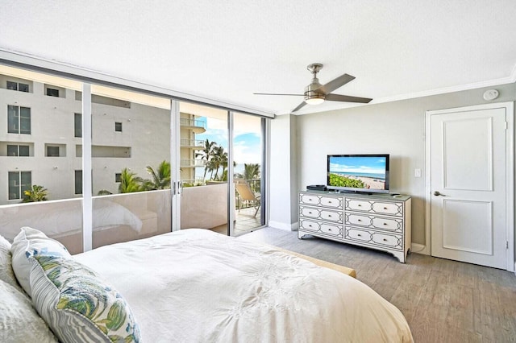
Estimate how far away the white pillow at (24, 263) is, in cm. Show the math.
Edge pixels: (62, 244), (20, 286)
Physical span ≈ 26.4 cm
Span in pixels = √((62 - 20)² + (286 - 244)²) = 59 px
Focal length ≈ 250 px
Depth = focal length · physical span / span in pixels = 250 · 26.4 / 59 = 111.9 cm
